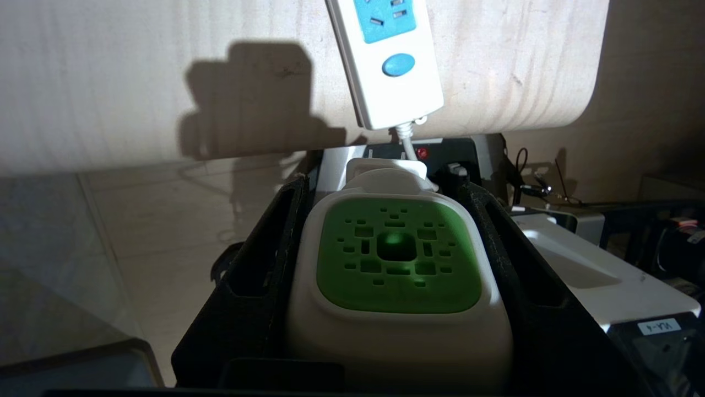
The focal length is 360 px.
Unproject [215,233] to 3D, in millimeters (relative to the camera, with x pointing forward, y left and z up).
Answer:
(1075, 418, -90)

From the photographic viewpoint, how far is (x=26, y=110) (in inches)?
8.32

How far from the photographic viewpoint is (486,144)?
840mm

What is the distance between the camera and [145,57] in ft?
0.706

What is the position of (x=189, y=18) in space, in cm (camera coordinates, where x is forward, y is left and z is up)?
(21.3, 9.9, 11.1)

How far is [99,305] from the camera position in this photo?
1.111 metres

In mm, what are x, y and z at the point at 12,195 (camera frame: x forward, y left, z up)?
(952, 918, 22)

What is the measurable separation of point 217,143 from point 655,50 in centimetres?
130.9

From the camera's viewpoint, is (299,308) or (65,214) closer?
(299,308)

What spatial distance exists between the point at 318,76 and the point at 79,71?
0.142 m

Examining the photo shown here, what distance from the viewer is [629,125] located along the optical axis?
112.2 cm

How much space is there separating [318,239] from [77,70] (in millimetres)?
215

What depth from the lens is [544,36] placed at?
0.260 m

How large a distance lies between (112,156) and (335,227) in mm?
212

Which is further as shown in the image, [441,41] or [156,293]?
[156,293]

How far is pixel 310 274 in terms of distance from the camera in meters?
0.082

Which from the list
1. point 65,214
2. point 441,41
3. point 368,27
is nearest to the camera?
point 368,27

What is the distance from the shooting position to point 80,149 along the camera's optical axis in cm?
22.5

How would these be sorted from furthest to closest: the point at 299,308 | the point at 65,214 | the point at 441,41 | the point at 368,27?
the point at 65,214 > the point at 441,41 > the point at 368,27 > the point at 299,308

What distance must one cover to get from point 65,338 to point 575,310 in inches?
58.80

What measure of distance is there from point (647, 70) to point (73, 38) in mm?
1372

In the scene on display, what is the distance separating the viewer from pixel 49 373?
1.088 metres

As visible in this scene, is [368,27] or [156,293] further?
[156,293]
